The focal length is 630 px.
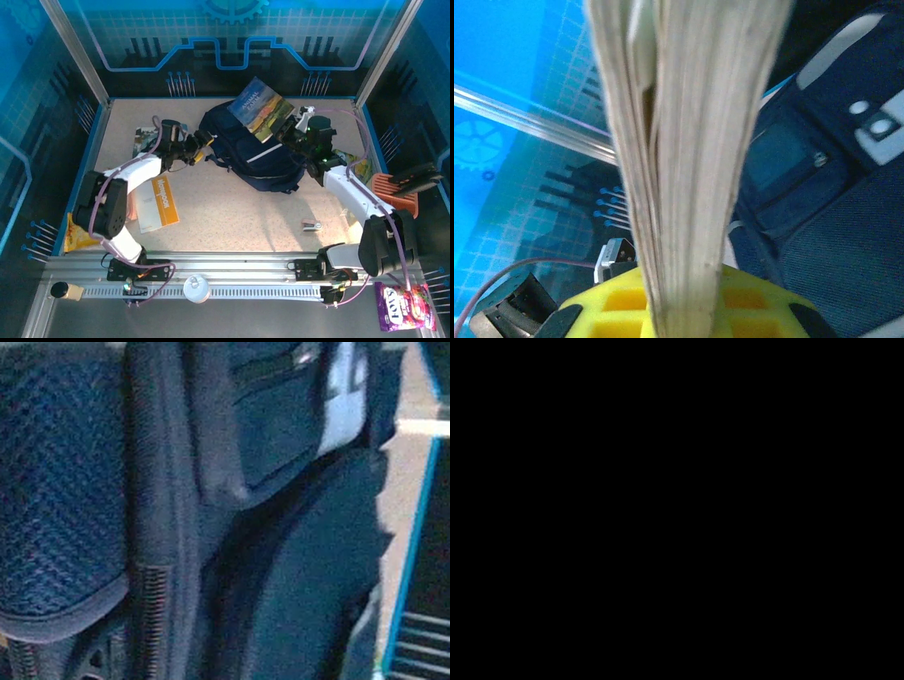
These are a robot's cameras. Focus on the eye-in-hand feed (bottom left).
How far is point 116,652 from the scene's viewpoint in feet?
0.595

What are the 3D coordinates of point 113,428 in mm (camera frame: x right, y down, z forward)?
(-29, -21, 162)

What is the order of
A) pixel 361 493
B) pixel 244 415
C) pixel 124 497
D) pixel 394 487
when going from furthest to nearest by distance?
pixel 394 487 → pixel 361 493 → pixel 244 415 → pixel 124 497

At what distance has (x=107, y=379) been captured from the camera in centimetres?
15.6

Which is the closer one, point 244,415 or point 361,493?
point 244,415

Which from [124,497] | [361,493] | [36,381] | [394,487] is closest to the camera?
[36,381]

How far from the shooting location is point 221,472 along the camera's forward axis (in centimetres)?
19.0

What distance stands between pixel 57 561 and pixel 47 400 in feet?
0.126

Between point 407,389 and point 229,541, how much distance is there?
479 mm

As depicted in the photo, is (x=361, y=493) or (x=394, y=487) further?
(x=394, y=487)

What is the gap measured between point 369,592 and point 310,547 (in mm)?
153

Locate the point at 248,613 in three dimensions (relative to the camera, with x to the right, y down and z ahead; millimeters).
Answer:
(8, 34, 208)

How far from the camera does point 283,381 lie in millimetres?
244

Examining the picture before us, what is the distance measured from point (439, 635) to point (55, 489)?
696mm

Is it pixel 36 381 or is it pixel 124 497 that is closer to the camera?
pixel 36 381

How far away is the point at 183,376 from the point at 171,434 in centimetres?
1.7

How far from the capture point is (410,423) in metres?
0.666

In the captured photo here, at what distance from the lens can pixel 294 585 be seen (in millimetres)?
247

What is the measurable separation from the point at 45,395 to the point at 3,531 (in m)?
0.033

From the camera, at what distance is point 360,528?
0.365 metres

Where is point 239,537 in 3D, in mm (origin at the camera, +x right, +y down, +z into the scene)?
(5, 9, 220)

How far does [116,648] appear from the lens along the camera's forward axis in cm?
18.1

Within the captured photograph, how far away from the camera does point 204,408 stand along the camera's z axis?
17.9cm
